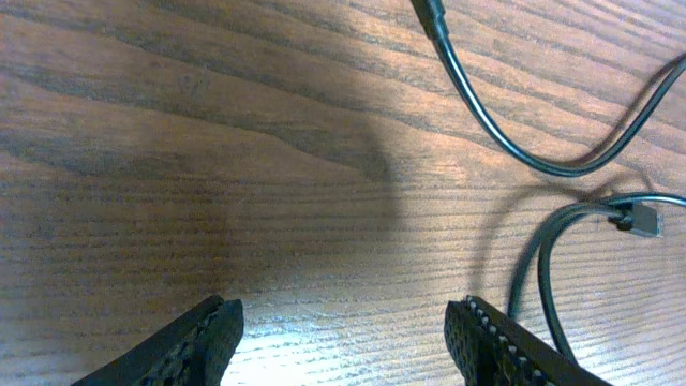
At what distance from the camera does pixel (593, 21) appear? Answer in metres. About 0.167 metres.
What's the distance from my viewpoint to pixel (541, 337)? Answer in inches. About 6.2 inches.
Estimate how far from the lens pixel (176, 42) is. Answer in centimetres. About 9.8 centimetres.
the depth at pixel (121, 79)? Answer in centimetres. About 9.3 centimetres.
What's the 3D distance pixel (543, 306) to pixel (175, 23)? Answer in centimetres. About 17.9 centimetres.
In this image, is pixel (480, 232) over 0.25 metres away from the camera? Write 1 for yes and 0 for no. 0
